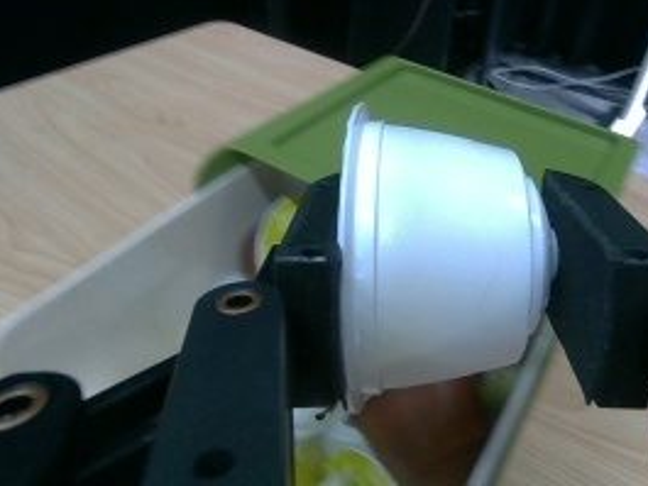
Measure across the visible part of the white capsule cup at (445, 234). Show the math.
Real size ≈ 4.2 cm
Edges: (445, 135), (445, 379)
Apparent size = 379 − 135 = 244 px
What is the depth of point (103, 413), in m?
0.062
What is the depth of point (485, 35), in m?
1.625
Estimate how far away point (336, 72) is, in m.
0.570
